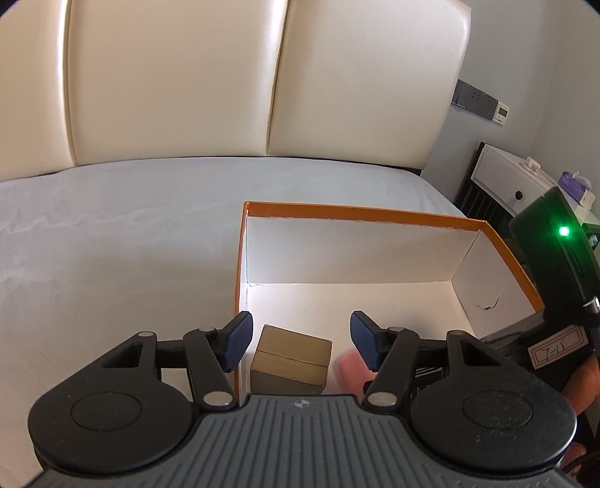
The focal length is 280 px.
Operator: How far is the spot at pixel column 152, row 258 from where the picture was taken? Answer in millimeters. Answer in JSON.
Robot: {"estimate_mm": 335}
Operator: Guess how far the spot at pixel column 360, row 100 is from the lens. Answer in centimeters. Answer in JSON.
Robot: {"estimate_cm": 56.3}
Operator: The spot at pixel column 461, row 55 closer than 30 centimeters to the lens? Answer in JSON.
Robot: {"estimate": false}
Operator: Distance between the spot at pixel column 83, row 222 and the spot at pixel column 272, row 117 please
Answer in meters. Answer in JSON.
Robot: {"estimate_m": 0.436}
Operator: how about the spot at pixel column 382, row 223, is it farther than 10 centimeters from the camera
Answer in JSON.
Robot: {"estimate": true}
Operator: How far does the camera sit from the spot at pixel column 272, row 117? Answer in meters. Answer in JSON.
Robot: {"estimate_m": 0.565}
